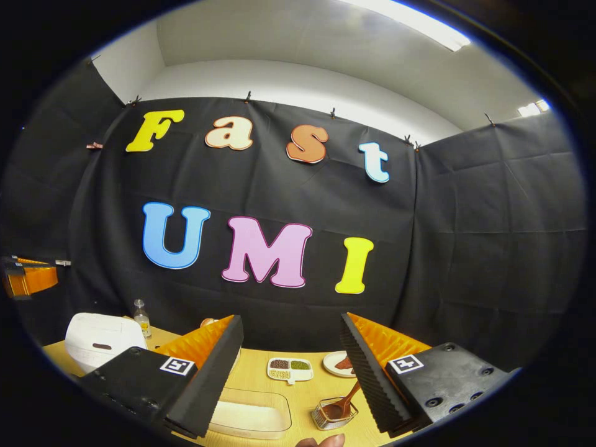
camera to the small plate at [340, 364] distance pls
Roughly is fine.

It's about 55 centimetres away.

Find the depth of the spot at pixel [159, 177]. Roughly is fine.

About 72 centimetres from the camera.

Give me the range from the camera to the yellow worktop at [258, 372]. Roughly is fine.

Estimated at 47 centimetres.

